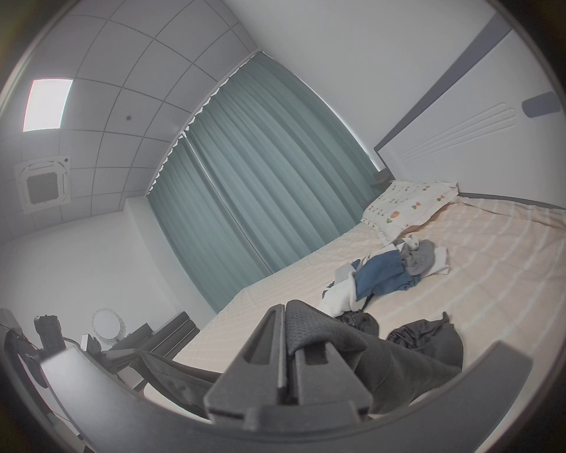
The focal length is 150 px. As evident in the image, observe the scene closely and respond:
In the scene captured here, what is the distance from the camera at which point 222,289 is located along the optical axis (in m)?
2.327

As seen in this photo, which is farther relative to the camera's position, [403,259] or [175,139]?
[175,139]

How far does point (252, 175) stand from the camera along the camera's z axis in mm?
1775

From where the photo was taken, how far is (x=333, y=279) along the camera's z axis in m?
0.721

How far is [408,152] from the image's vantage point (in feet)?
2.211

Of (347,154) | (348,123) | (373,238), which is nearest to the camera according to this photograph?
(373,238)

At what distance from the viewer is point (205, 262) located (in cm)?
230.9

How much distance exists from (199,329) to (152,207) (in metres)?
2.520

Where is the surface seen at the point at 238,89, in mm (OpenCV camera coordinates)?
(-591, -1827, 1565)

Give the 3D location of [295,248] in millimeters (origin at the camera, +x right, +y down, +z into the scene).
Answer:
(153, 268, 1823)

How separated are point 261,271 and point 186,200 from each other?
1.629m

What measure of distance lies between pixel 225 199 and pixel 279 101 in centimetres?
140.4

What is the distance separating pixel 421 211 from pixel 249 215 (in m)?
1.719

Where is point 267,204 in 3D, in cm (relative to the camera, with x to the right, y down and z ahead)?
(-17.5, -26.1, 179.8)

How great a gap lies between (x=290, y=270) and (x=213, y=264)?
4.935ft

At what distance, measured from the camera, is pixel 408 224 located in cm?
55.1

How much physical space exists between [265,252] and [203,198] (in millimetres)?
1196

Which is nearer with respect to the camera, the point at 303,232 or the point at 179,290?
the point at 303,232

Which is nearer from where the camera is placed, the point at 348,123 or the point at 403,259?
the point at 403,259

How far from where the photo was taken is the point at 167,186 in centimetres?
226.3

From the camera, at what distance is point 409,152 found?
657 millimetres

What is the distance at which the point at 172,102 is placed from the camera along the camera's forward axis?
1.397 meters

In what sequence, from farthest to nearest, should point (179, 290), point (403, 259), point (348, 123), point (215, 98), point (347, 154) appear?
point (179, 290) > point (215, 98) > point (347, 154) > point (348, 123) > point (403, 259)
